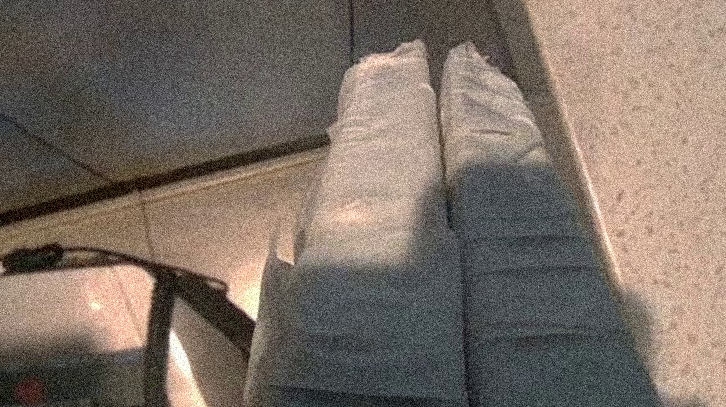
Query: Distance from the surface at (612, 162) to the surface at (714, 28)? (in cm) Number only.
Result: 6.7
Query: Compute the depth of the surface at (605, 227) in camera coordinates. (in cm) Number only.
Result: 28.8
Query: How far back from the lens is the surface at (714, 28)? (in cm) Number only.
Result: 30.0
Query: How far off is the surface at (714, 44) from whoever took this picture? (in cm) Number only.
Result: 29.9
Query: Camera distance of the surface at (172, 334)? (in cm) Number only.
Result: 92.5
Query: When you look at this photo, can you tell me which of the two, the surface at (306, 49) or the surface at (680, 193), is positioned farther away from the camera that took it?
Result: surface at (306, 49)
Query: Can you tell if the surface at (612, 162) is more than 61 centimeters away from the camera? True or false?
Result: false
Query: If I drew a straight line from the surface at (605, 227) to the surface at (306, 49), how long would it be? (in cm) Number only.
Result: 49.2
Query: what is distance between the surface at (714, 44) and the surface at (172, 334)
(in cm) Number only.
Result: 74.4
